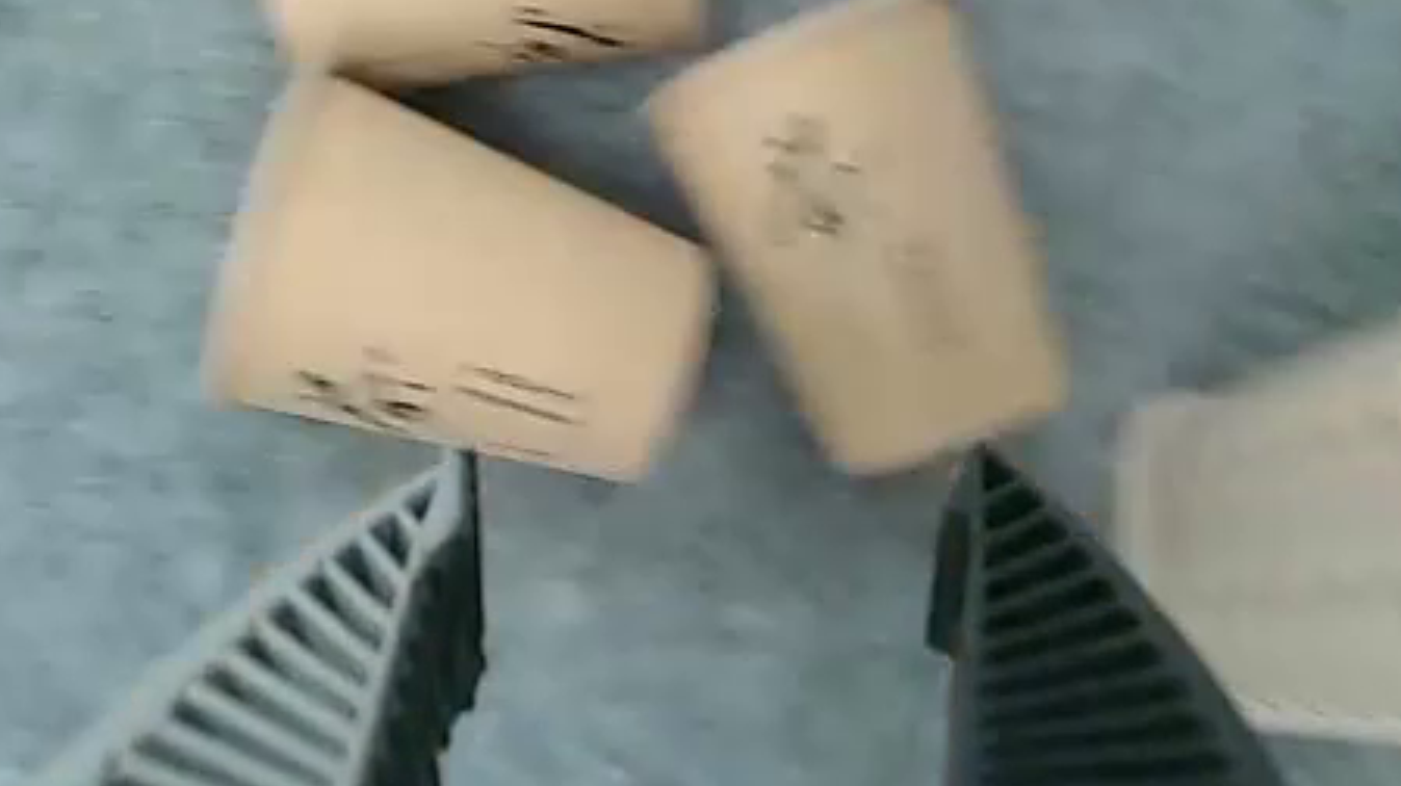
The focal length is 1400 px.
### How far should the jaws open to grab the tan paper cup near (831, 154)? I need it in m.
0.059 meters

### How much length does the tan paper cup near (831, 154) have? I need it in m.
0.088 meters

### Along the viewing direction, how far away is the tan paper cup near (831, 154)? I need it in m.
0.269 meters

